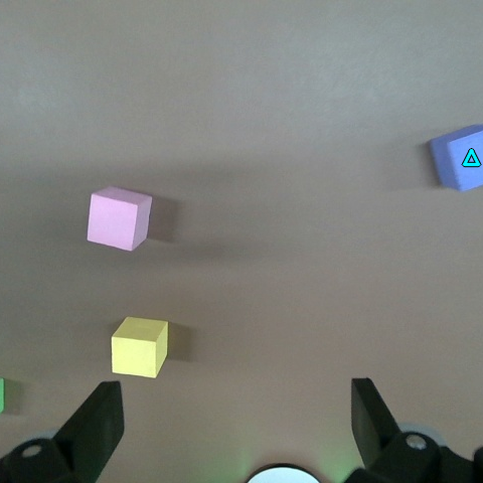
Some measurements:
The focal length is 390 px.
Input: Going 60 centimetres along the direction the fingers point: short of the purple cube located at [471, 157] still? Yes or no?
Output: no
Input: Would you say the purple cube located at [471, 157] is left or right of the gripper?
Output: right
